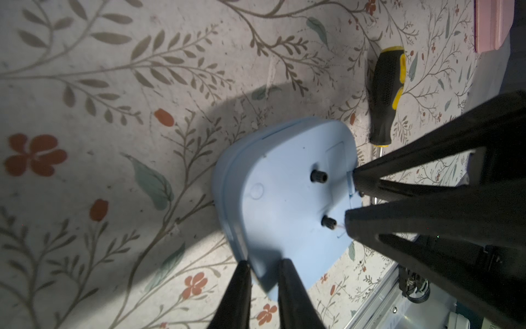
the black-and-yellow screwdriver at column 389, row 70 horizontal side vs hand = right
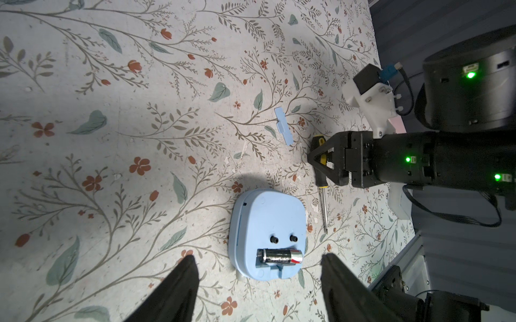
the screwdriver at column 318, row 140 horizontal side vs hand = right
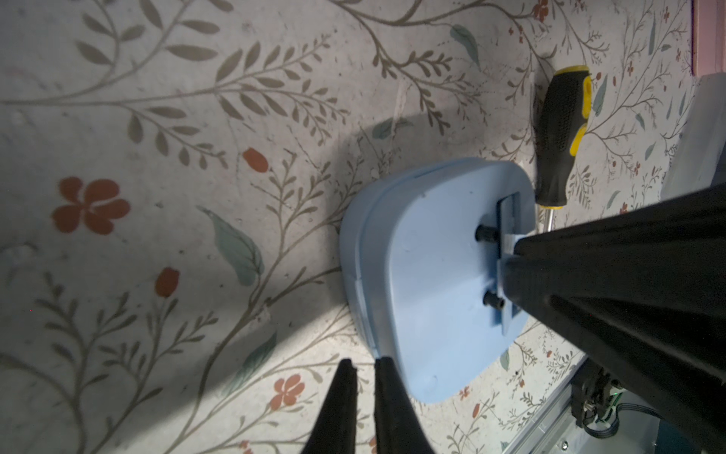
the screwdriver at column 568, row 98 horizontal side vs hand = right
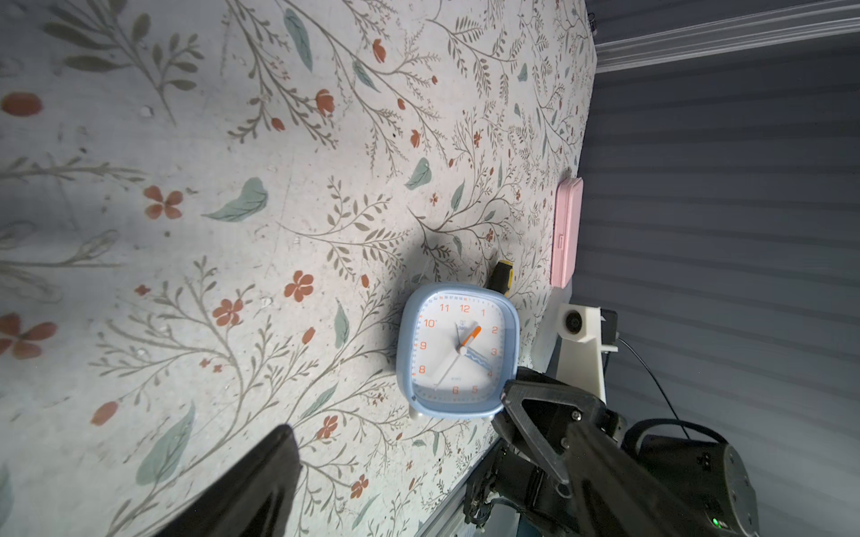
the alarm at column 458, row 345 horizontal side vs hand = right
